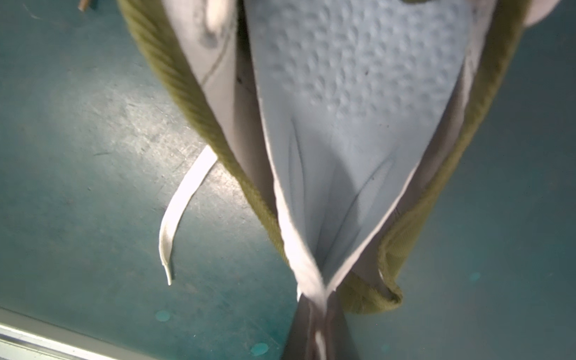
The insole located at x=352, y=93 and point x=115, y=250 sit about 7.8 in from each other.
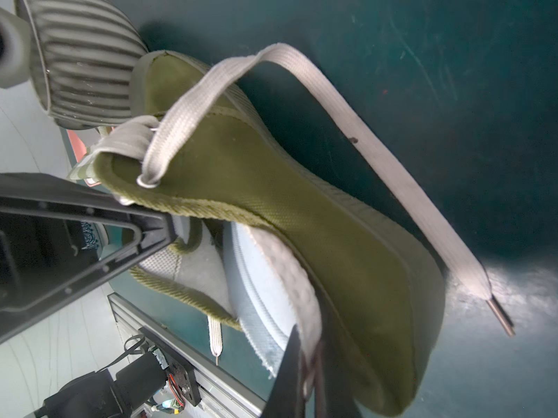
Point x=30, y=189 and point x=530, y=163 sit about 8.2 in from each other.
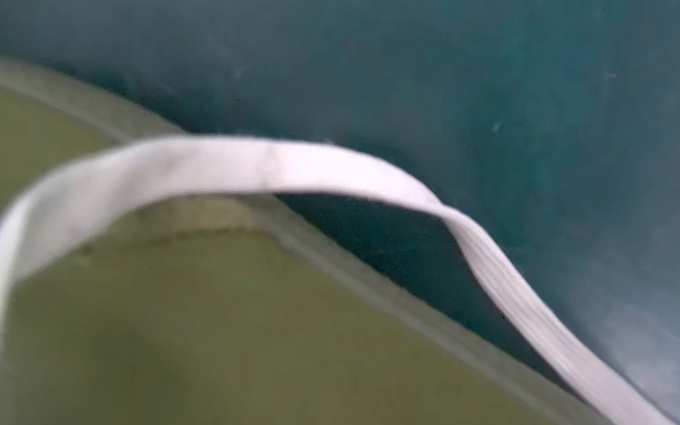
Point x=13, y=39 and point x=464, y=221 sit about 5.5 in from each other.
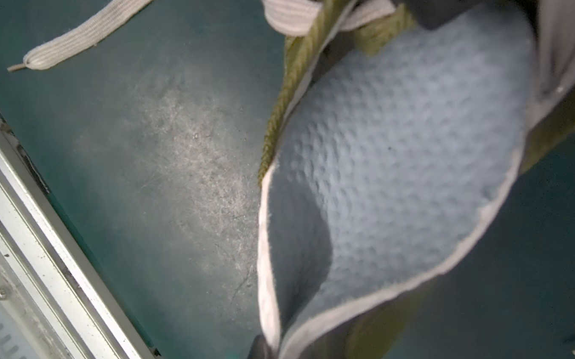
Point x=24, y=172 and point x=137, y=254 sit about 4.3 in from each other.
